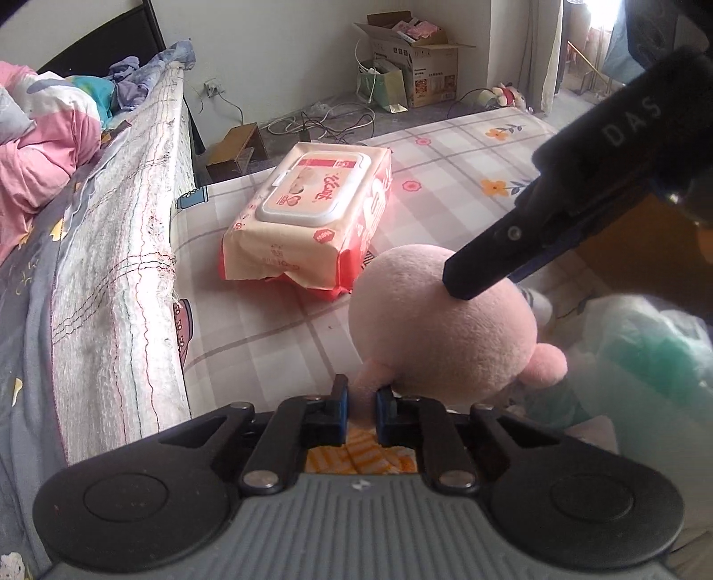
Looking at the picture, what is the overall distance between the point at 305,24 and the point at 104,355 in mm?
1724

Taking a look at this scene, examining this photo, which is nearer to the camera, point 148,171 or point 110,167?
point 148,171

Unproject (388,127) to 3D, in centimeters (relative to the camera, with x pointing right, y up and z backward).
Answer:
(12.7, 77.8, -132.5)

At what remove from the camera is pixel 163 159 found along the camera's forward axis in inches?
16.13

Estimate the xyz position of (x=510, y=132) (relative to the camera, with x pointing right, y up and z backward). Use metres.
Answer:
(0.227, 0.256, -0.415)

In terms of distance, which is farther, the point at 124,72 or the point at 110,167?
the point at 124,72

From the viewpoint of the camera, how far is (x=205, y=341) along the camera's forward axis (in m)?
0.255

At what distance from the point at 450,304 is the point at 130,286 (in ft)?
0.846

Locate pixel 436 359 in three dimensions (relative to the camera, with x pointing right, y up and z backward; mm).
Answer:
(29, -21, -121)

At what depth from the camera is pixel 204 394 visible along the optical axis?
0.228 meters

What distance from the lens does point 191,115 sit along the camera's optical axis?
131.5 centimetres

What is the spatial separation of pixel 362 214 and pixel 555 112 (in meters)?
1.883

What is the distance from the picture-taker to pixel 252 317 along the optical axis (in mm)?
267

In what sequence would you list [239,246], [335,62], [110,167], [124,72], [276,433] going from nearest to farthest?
[276,433] → [239,246] → [110,167] → [124,72] → [335,62]

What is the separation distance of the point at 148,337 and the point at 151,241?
0.421ft

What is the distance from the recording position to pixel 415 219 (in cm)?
32.3

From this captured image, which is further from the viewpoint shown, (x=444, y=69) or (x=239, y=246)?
(x=444, y=69)

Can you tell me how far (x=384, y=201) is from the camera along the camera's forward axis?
315 millimetres

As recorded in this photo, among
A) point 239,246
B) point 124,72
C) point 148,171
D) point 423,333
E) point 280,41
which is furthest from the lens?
point 280,41

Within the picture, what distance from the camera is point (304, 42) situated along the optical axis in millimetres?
1267

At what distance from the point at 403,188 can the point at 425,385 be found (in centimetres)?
27.8

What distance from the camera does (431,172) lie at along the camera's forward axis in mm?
365

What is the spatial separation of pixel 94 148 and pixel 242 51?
3.514 ft
